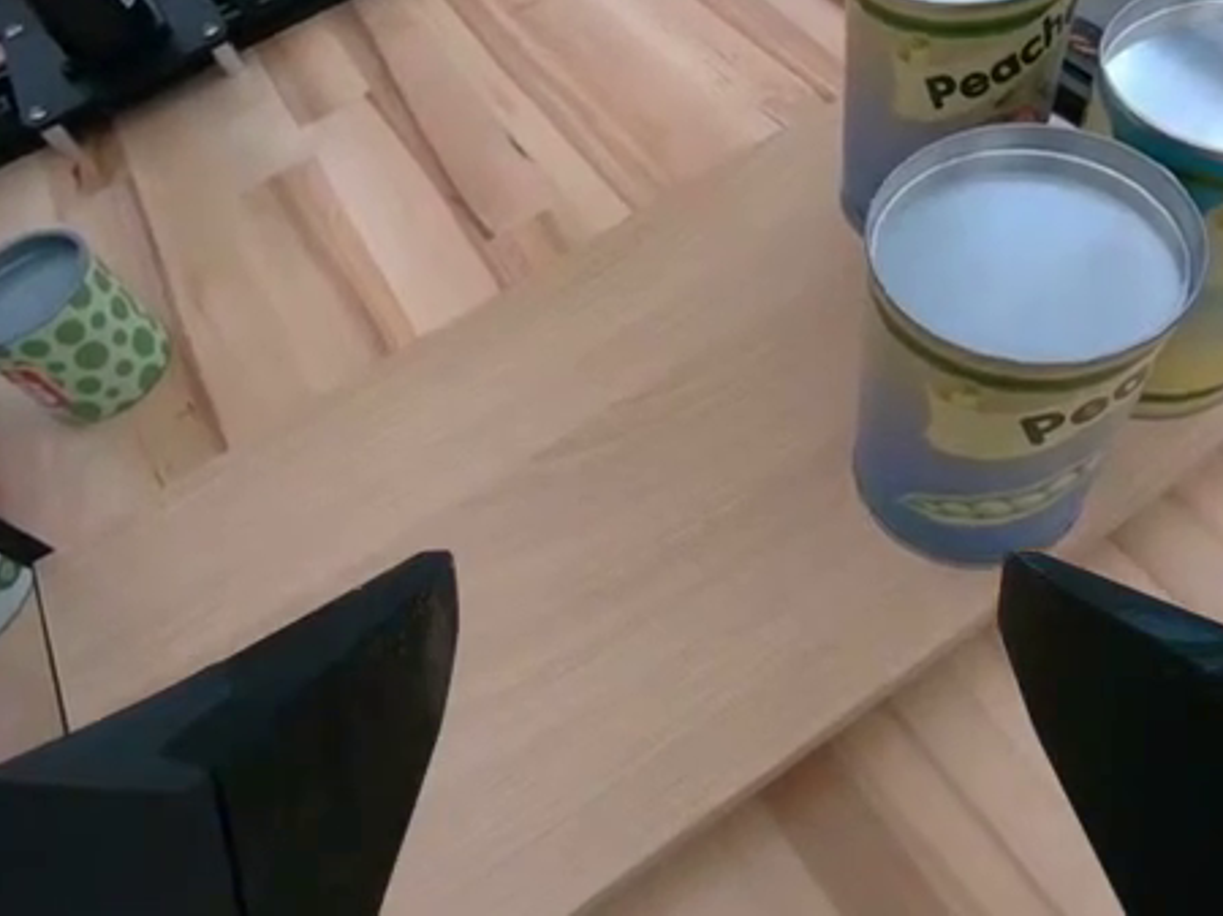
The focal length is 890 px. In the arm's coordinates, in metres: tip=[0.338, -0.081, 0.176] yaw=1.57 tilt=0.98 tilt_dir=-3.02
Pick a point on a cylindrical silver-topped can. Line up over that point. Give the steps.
Cylindrical silver-topped can: at (958, 1)
Going straight down, the gripper lands at: (806, 849)
Gap right in the picture ≈ 0.062 m
Gap up in the picture ≈ 0.178 m
Picture right, in the arm's axes = (cos(yaw), sin(yaw)) = (cos(1.57), sin(1.57)) = (0.001, 1.000)
Picture up, in the arm's axes = (-sin(yaw), cos(yaw)) = (-1.000, 0.001)
Move = gap right · picture right + gap up · picture up = 0.062 · (0.001, 1.000) + 0.178 · (-1.000, 0.001) = (-0.178, 0.062) m
New position = tip + move = (0.338, -0.081) + (-0.178, 0.062) = (0.160, -0.019) m
Distance to move = √((-0.178)² + 0.062²) = 0.188 m
Lined up before the move (within 0.02 m)? 0.188 ≥ 0.02, so no
